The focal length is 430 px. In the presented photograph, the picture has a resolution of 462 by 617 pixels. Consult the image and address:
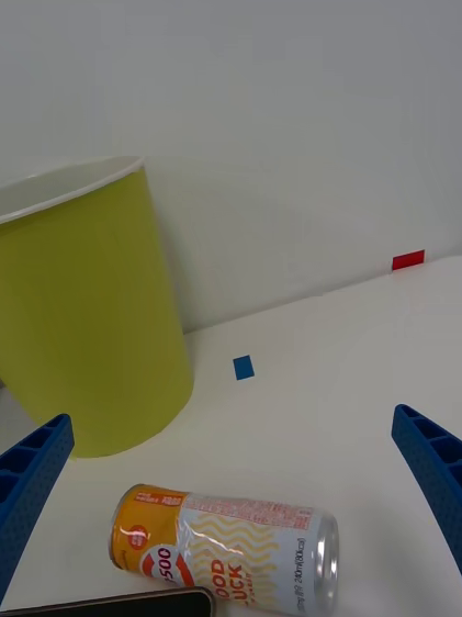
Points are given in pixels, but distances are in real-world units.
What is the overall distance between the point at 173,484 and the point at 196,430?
57 millimetres

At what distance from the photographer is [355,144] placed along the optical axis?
0.474 m

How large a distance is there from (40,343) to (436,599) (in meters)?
0.299

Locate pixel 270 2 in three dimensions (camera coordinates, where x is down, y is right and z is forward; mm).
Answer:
(-292, 38, 398)

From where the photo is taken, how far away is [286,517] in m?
0.242

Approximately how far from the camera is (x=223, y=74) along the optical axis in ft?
1.382

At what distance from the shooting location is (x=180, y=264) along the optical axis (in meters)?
0.507

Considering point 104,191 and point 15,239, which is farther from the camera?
point 104,191

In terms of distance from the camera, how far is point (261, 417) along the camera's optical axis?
0.388 m

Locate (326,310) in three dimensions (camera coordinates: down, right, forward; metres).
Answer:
(0.002, 0.114, 0.513)

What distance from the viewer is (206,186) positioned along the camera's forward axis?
18.48 inches

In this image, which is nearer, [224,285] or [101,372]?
[101,372]

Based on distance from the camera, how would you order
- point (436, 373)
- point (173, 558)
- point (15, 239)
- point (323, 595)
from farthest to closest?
1. point (436, 373)
2. point (15, 239)
3. point (173, 558)
4. point (323, 595)

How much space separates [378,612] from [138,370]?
0.235 m

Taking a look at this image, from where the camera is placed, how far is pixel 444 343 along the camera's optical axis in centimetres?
41.3

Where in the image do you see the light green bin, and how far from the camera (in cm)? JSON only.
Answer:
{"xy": [76, 318], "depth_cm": 31.8}

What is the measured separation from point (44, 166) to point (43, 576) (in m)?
0.363

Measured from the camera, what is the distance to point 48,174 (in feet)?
1.434
